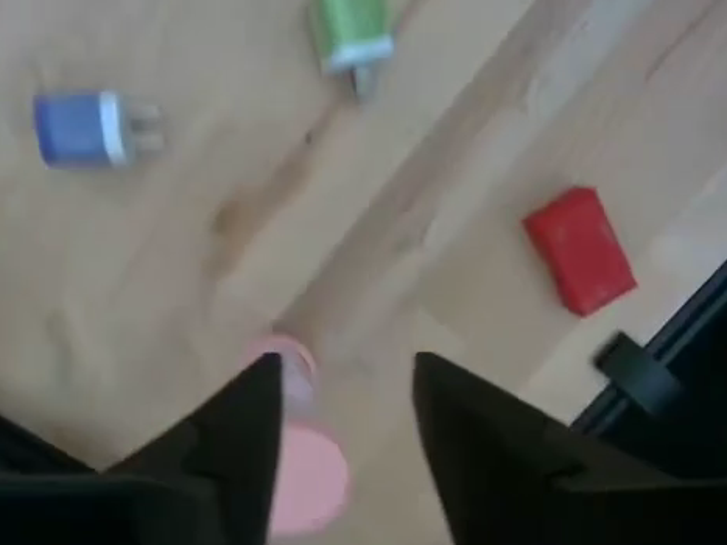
1. In image pixel coordinates, with x growing rightward, does the blue-and-white plug @ (84, 126) have a larger x value than the small pink plastic hourglass @ (298, 452)?
no
2. If you swept your gaze across the photo from one side edge to the other, which edge, right or left, should you start from to reach the blue-and-white plug @ (84, 126) as early as possible?
left
3. If paint floods the photo upward from the bottom, does the small pink plastic hourglass @ (298, 452) stay clear of it longer than the blue-and-white plug @ (84, 126)?
no
4. Printing this photo line by line beginning at the top, would the small pink plastic hourglass @ (298, 452) start printing earlier than the blue-and-white plug @ (84, 126)?
no
